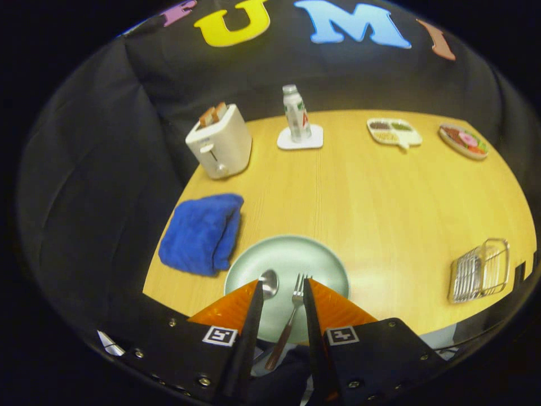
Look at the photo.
* **camera range to the spot at (353,282) (mm):** 222
* **the round pale-green plate at (316,260) distance to camera (mm):** 256
* **the spot at (244,80) distance from viewpoint (mm):** 547
* **range to the spot at (240,142) (mm):** 451
